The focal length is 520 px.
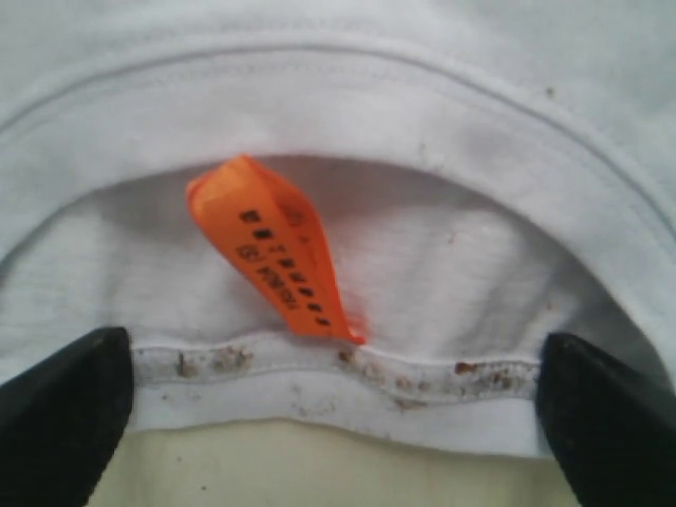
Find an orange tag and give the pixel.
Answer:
(280,254)

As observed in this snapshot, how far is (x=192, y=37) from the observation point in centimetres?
8.6

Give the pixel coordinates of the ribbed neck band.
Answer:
(349, 370)

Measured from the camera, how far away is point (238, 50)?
0.277ft

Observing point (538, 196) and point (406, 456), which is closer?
point (538, 196)

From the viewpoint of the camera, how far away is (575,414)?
0.105m

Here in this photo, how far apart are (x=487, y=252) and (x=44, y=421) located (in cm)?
8.2

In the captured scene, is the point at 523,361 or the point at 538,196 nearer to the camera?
the point at 538,196

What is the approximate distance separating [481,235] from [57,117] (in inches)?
3.11

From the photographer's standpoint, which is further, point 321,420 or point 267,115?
point 321,420

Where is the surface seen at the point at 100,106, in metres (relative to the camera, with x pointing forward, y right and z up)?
(0.091, -0.041, 0.021)

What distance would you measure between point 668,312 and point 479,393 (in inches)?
1.61

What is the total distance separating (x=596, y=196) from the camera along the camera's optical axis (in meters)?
0.090

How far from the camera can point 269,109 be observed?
0.086m

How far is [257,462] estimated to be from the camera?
0.465 ft

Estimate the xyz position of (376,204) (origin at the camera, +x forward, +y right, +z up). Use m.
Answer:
(0.096, 0.008, 0.005)

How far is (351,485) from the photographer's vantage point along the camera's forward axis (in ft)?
0.474

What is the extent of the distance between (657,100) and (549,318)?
47 mm

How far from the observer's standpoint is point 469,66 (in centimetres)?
8.4
